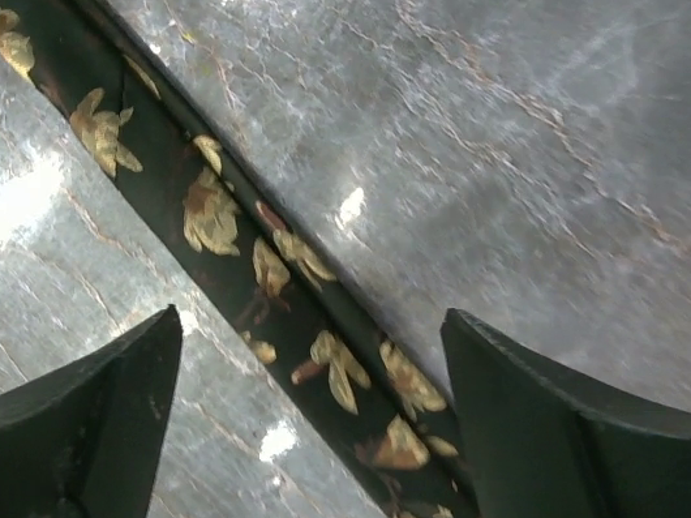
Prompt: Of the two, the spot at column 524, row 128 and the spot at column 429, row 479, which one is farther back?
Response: spot at column 429, row 479

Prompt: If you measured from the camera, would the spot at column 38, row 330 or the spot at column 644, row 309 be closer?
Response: spot at column 644, row 309

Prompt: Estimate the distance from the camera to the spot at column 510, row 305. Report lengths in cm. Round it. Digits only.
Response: 19

